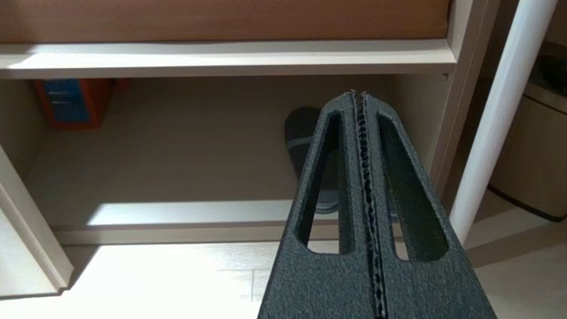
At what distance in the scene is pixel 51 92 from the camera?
3.321 ft

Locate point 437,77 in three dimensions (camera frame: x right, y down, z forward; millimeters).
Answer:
(239, -127, 731)

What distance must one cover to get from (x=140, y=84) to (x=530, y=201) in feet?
3.016

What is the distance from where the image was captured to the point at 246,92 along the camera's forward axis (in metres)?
1.147

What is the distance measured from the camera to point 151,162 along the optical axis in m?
1.024

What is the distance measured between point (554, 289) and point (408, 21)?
0.576 metres

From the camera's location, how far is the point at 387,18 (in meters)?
0.660

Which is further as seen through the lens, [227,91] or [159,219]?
[227,91]

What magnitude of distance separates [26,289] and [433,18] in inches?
31.95

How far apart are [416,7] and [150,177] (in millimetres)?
623

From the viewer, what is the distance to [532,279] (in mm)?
878

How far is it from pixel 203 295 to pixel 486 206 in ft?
1.954

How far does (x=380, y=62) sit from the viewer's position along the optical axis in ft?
2.142

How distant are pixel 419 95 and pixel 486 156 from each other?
0.703 feet

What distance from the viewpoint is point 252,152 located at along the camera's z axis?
103.0 centimetres

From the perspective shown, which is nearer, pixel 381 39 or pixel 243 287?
pixel 381 39

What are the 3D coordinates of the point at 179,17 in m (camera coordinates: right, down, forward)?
(-0.142, -0.195, 0.661)

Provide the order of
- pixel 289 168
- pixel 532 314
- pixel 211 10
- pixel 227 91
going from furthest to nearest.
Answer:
pixel 227 91 → pixel 289 168 → pixel 532 314 → pixel 211 10

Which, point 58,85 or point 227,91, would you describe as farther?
point 227,91

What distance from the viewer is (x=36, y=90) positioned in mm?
1022

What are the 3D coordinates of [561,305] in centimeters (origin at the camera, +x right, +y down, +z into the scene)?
(49.7, 26.0, 84.3)

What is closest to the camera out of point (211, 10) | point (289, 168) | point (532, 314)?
point (211, 10)

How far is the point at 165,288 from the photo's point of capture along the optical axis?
896 millimetres
